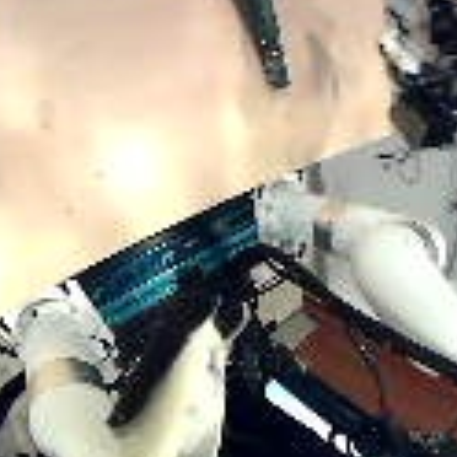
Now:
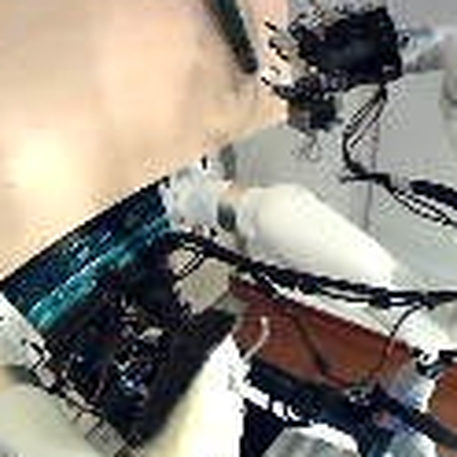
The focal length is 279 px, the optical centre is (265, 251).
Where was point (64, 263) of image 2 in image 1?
[148, 262]
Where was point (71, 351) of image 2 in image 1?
[139, 352]
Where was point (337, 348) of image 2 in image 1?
[408, 385]
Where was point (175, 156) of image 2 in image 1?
[271, 166]
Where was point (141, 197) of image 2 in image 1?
[231, 206]
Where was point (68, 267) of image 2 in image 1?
[151, 267]
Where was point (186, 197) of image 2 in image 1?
[279, 210]
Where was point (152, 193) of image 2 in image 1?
[243, 203]
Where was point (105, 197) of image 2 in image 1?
[196, 200]
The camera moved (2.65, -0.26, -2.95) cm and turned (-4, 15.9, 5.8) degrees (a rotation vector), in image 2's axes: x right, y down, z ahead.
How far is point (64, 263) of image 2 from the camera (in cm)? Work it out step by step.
Same point in image 1: (148, 262)
Lens distortion: too large to triangulate
Depth ≈ 38.5 cm
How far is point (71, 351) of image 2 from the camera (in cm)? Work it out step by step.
Same point in image 1: (139, 352)
Lens distortion: too large to triangulate
Depth ≈ 43.4 cm
